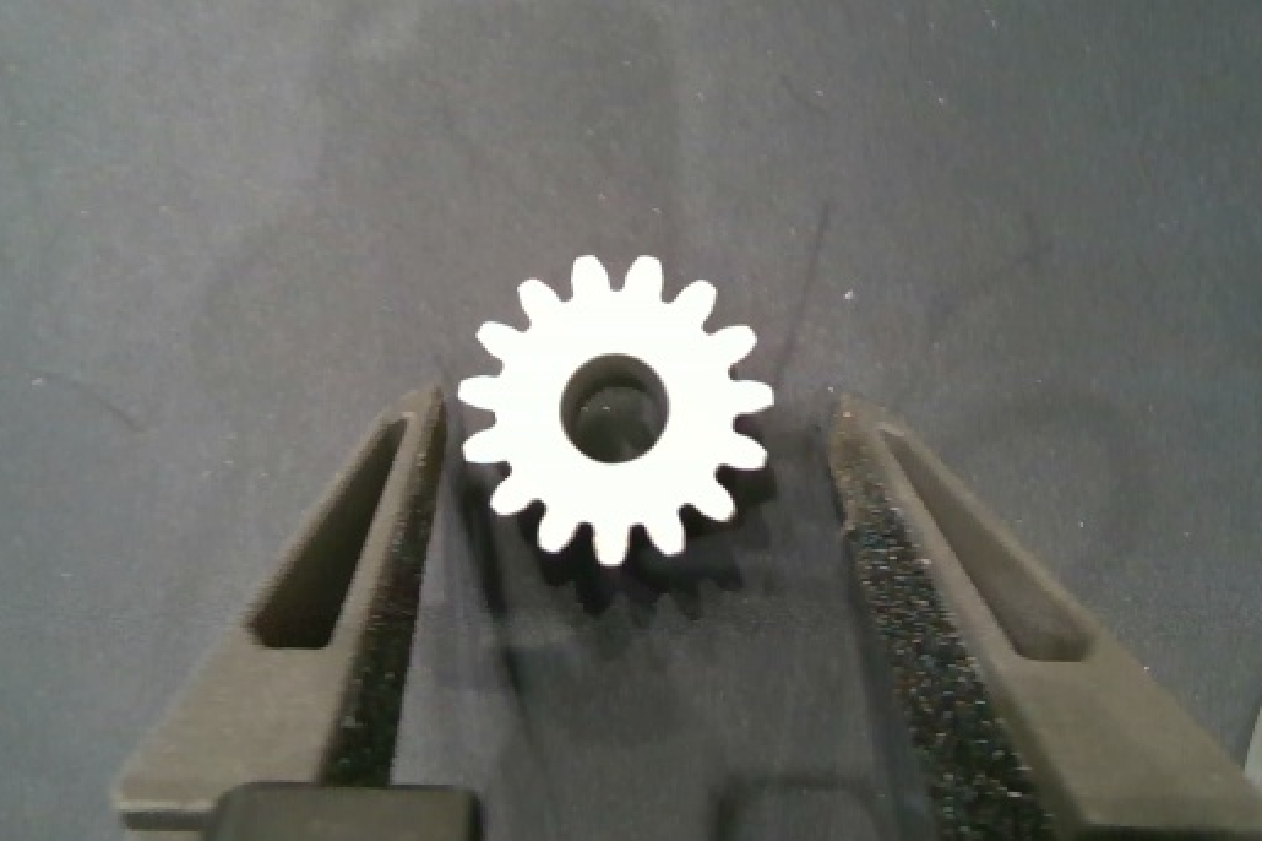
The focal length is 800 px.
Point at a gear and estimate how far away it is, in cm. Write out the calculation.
Location: (606, 339)
Edges: (609, 565), (620, 290)
Apparent size = sqrt((620 - 609)**2 + (565 - 290)**2) = 275 px
Actual size ~ 3.8 cm
Distance = focal length * actual size / apparent size = 800 * 3.8 / 275 = 11.1 cm
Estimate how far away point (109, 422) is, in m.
0.14
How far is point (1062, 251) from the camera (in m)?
0.13
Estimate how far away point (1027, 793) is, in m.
0.07
